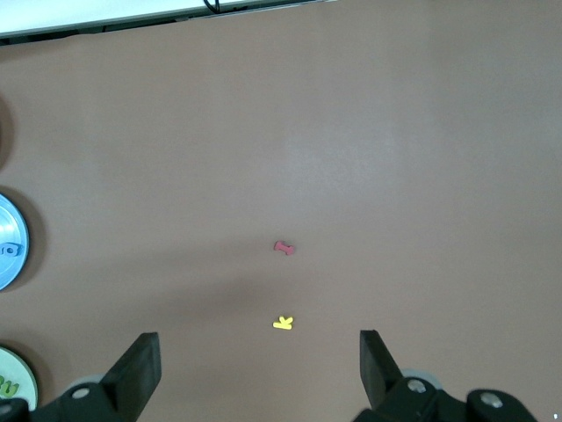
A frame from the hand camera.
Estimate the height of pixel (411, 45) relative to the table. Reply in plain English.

Its height is 0.0 centimetres.

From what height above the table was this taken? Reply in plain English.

It's 60.6 centimetres up.

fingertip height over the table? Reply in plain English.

The drop is 44.5 centimetres.

